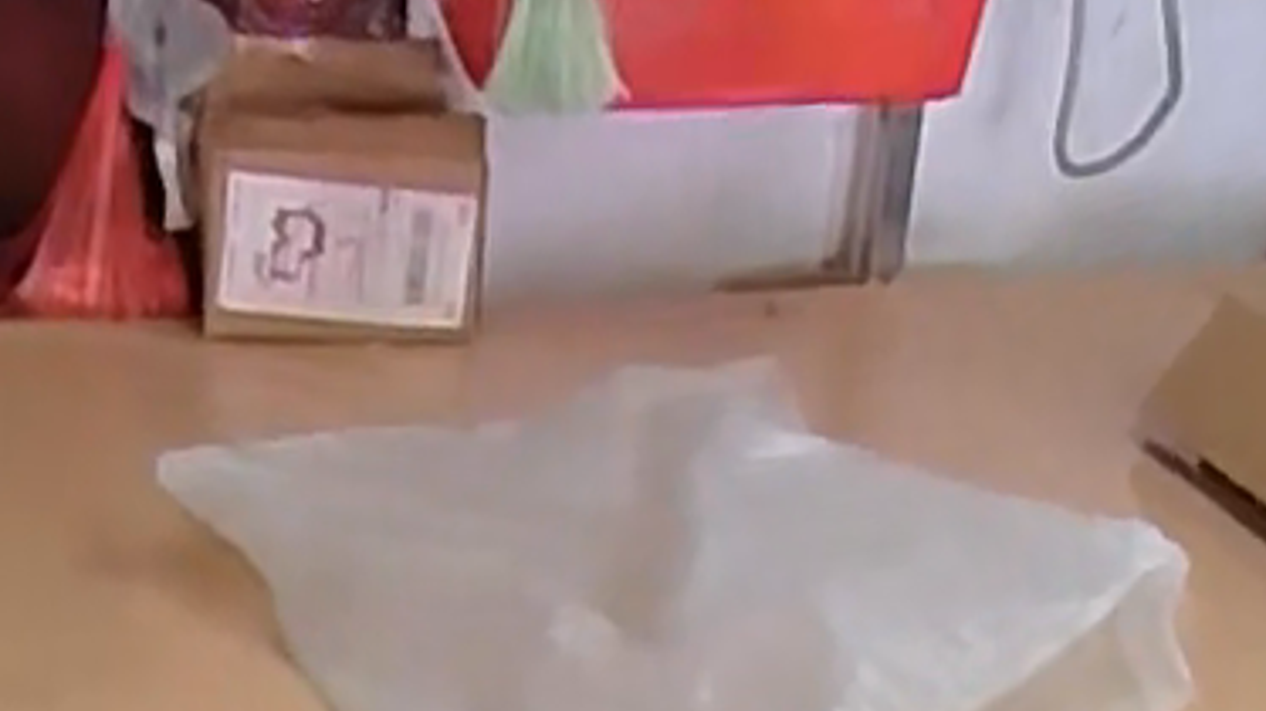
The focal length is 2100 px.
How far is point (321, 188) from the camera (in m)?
1.114
